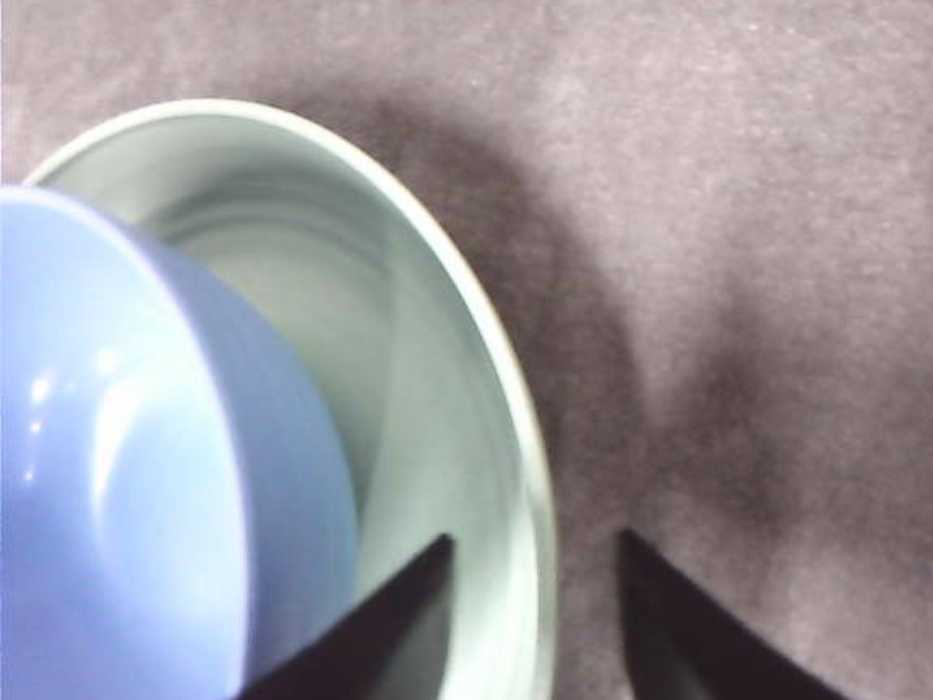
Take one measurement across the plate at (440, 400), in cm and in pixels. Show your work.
True size ≈ 14.8 cm
Opposite edges: (168, 102), (550, 693)
Size in the image = sqrt((550 - 168)^2 + (693 - 102)^2) = 704 px
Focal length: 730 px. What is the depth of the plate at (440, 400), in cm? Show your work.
Depth = focal length * true size / size in the image = 730 * 14.8 / 704 = 15.3 cm
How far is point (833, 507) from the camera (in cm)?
12.7
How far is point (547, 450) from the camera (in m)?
0.150
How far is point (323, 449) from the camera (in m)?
0.135
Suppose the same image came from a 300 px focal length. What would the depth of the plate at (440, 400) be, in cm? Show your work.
Depth = focal length * true size / size in the image = 300 * 14.8 / 704 = 6.3 cm
